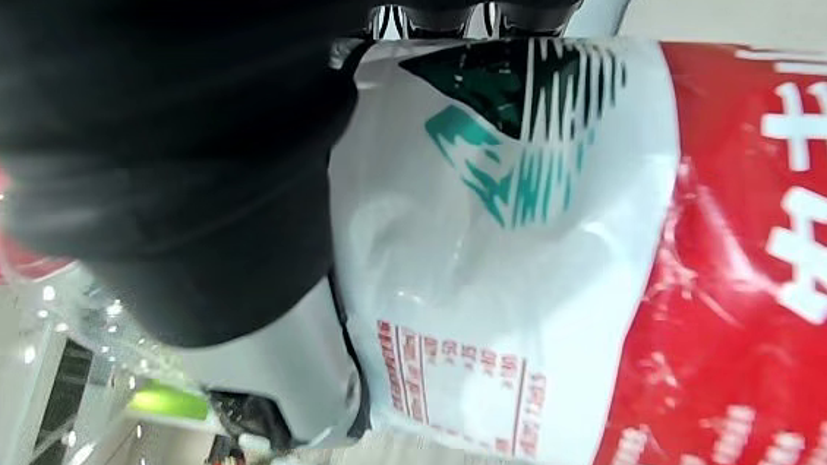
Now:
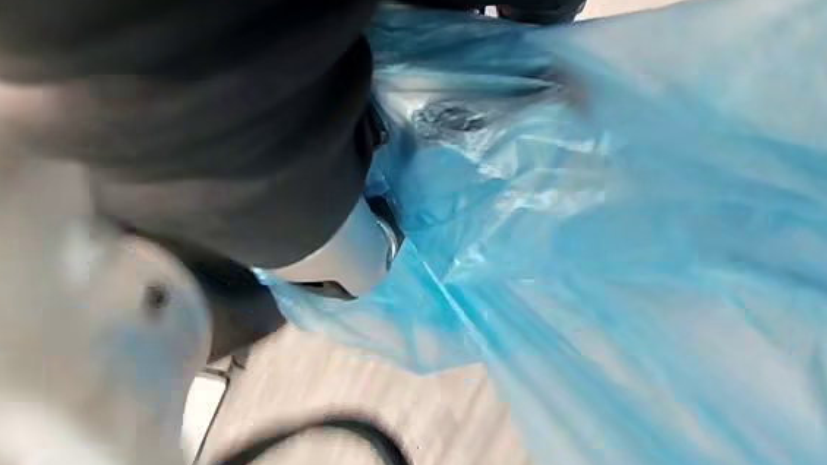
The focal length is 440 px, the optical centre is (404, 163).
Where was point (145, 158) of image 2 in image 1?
on the gripper
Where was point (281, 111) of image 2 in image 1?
on the gripper
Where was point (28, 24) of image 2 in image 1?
on the gripper
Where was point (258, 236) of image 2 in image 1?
on the gripper
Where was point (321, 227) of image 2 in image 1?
on the gripper
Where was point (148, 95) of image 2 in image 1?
on the gripper
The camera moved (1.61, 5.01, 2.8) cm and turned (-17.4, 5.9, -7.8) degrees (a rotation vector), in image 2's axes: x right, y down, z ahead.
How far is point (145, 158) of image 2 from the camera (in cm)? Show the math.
Same point in image 1: it moves with the camera, so can't triangulate
Depth by eye ≈ 5.7 cm
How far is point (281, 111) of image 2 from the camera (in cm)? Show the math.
Same point in image 1: it moves with the camera, so can't triangulate
Depth by eye ≈ 5.5 cm
